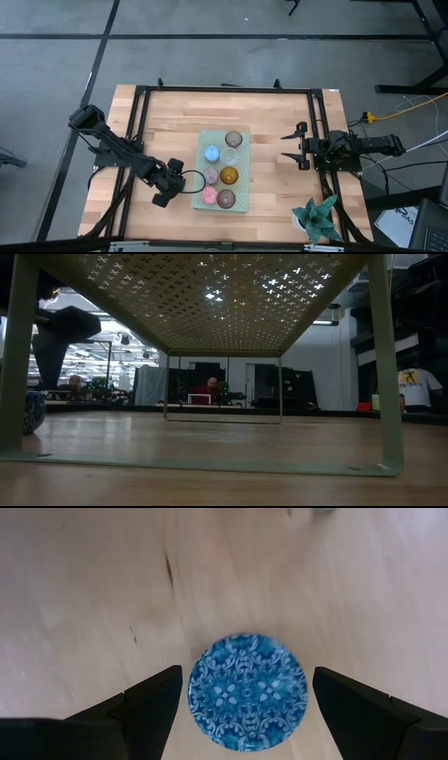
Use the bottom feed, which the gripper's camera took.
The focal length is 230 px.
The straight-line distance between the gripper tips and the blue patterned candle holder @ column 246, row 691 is 0.01 metres.
